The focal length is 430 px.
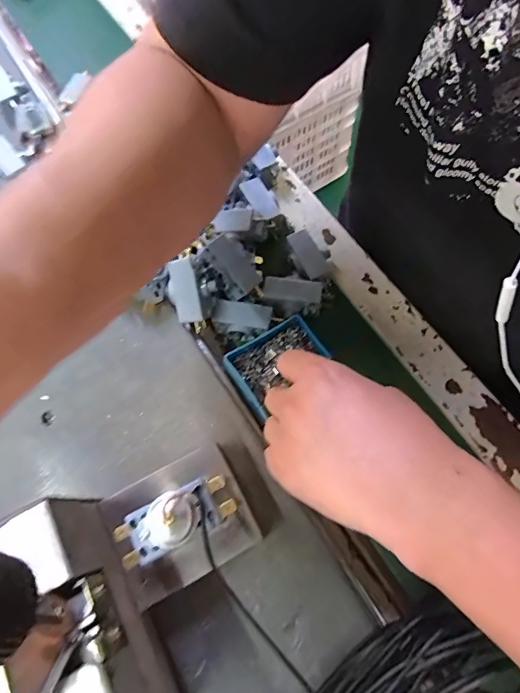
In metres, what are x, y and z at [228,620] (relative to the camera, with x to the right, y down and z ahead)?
(-0.019, 0.165, 0.258)

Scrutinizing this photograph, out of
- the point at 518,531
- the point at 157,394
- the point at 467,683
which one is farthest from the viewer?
the point at 157,394

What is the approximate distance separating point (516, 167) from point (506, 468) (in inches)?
7.88

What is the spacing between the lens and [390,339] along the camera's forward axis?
0.346m

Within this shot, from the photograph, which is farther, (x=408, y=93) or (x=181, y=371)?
(x=181, y=371)

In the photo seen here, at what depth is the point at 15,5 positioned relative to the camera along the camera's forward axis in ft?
1.689

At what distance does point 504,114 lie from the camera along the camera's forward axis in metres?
0.205

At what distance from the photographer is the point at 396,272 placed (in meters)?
0.367

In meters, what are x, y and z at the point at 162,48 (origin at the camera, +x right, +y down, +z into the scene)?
(-0.051, -0.157, 0.225)

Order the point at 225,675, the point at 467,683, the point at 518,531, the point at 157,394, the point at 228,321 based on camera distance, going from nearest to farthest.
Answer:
the point at 518,531, the point at 467,683, the point at 225,675, the point at 157,394, the point at 228,321

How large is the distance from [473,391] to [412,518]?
0.574 feet

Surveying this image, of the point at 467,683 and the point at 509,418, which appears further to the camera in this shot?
the point at 509,418

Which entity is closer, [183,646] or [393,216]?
[183,646]

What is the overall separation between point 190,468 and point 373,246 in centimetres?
23.8

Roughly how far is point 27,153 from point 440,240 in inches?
14.11

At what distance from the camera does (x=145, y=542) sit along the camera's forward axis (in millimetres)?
232

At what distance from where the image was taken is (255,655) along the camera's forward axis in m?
0.249

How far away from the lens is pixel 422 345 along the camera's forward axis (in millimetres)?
341

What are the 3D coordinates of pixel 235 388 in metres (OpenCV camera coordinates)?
(-0.018, 0.032, 0.319)

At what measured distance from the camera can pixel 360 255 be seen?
1.225 ft

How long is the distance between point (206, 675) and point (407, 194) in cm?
35.9

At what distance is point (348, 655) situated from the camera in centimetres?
24.3

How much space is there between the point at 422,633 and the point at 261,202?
12.73 inches
